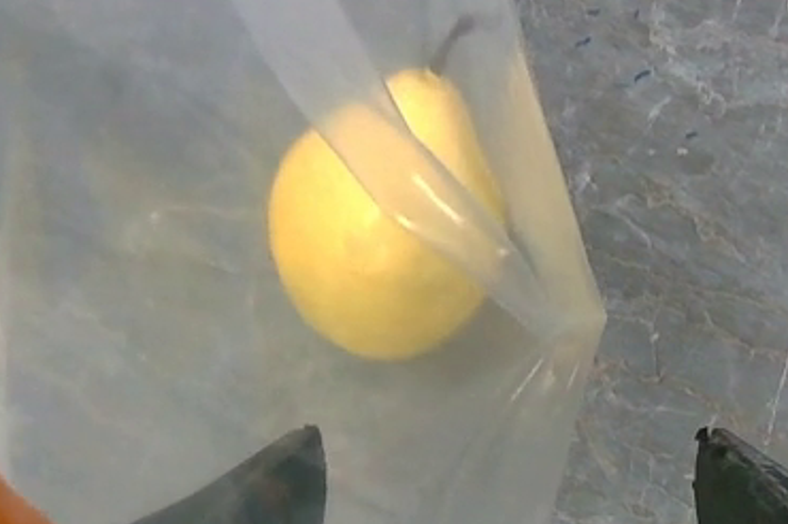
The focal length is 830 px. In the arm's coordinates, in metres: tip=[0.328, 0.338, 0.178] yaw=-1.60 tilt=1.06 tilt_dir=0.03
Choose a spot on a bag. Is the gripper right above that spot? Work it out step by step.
Bag: at (207, 231)
Where the gripper would land: (557, 464)
Offset right in the picture ~ -0.142 m
Offset up in the picture ~ 0.094 m
Picture right, in the arm's axes = (cos(yaw), sin(yaw)) = (cos(-1.60), sin(-1.60)) = (-0.029, -1.000)
Picture up, in the arm's axes = (-sin(yaw), cos(yaw)) = (1.000, -0.029)
Move = offset right * picture right + offset up * picture up = -0.142 * (-0.029, -1.000) + 0.094 * (1.000, -0.029) = (0.098, 0.139) m
Goal = tip + move = (0.328, 0.338) + (0.098, 0.139) = (0.426, 0.477) m
Distance to move = sqrt(0.098**2 + 0.139**2) = 0.170 m
Lined up (within 0.02 m)? 0.170 >= 0.02, so no
